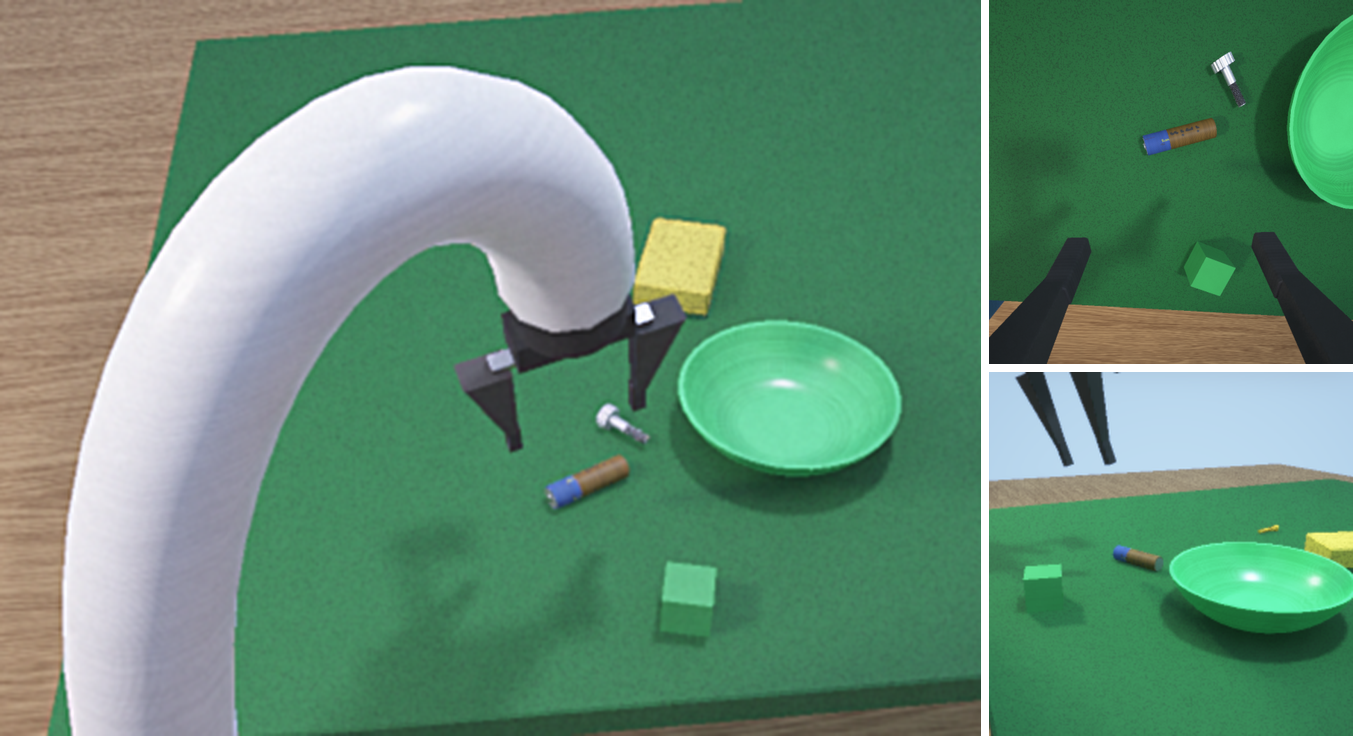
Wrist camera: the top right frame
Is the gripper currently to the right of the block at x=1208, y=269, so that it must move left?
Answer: no
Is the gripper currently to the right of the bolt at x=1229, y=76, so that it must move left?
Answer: no
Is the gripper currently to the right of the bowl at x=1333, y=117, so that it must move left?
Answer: no
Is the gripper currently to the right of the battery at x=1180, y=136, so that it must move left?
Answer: no
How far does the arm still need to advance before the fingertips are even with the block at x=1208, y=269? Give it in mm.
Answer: 69 mm
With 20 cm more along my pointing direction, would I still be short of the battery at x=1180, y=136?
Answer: no
